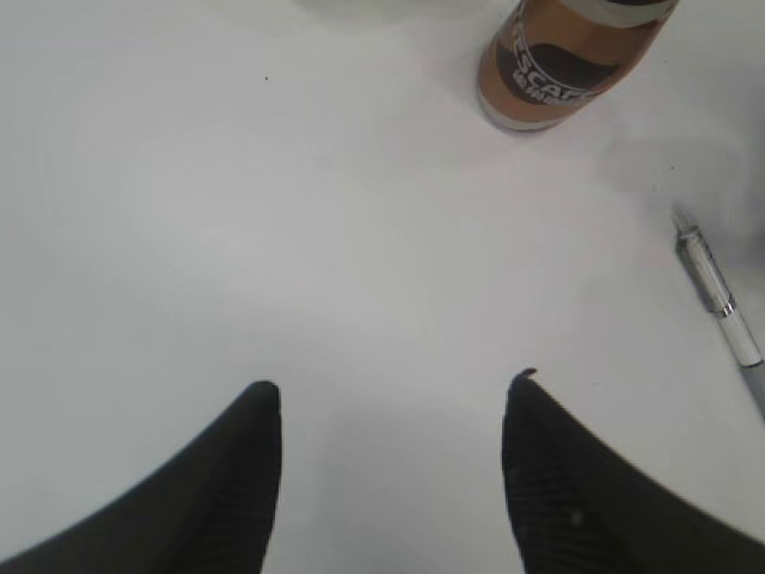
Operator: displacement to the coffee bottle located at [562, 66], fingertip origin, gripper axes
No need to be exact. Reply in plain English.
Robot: The displacement from the fingertips to the coffee bottle located at [562, 66] in the end-effector frame is 7 cm to the right, 6 cm up and 16 cm forward.
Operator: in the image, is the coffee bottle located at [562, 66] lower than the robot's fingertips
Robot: No.
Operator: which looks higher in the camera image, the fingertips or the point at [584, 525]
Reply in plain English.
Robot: In the camera image, the fingertips appear higher than the point at [584, 525].
